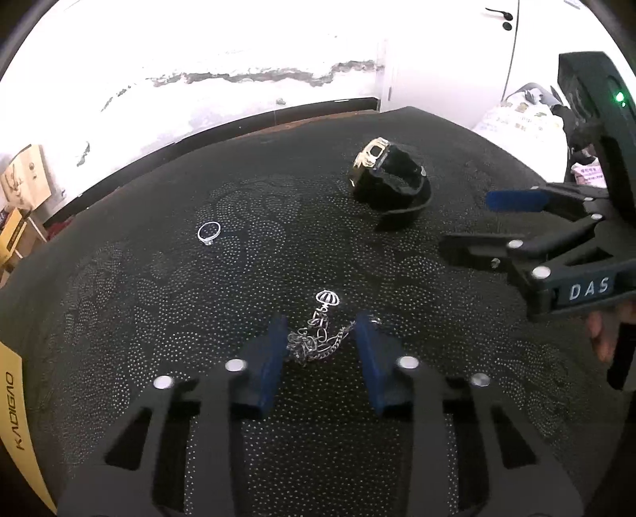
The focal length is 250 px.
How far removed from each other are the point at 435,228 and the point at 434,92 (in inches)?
58.44

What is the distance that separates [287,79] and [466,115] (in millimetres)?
1065

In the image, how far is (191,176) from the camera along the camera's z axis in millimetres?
217

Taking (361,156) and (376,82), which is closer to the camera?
(361,156)

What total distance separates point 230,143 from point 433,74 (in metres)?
1.458

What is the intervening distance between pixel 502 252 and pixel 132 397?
0.669 ft

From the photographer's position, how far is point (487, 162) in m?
0.255

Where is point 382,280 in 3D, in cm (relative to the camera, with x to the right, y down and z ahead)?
(3.8, 1.4, 14.3)

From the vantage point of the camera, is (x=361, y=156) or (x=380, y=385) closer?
(x=380, y=385)

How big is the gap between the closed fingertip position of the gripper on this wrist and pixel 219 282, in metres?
0.065

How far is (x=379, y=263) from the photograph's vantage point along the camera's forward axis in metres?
0.150

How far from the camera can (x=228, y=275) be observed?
0.471 ft

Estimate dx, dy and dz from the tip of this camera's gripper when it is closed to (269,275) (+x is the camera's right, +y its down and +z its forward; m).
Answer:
(-0.029, -0.024, 0.014)

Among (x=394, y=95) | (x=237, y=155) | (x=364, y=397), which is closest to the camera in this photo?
(x=364, y=397)

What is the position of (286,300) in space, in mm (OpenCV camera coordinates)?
(-18, 24, 134)

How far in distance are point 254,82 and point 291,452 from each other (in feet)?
4.963

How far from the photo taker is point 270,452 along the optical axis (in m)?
0.083

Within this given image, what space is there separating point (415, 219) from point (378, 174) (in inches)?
1.85

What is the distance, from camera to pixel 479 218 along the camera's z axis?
181 mm

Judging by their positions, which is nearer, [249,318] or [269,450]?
[269,450]

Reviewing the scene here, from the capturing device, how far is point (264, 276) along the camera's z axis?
0.144 metres

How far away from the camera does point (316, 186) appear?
7.87 inches

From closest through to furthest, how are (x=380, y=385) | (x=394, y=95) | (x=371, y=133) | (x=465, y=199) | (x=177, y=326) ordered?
(x=380, y=385), (x=177, y=326), (x=465, y=199), (x=371, y=133), (x=394, y=95)

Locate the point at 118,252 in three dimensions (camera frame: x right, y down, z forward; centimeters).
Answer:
(-16.9, -0.4, 15.5)

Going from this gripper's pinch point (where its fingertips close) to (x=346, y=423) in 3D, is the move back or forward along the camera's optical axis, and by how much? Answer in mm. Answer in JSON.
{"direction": "back", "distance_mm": 37}

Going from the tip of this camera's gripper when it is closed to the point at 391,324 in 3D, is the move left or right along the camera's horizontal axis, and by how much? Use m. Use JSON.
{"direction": "right", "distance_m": 0.040}

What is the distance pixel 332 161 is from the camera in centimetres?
22.7
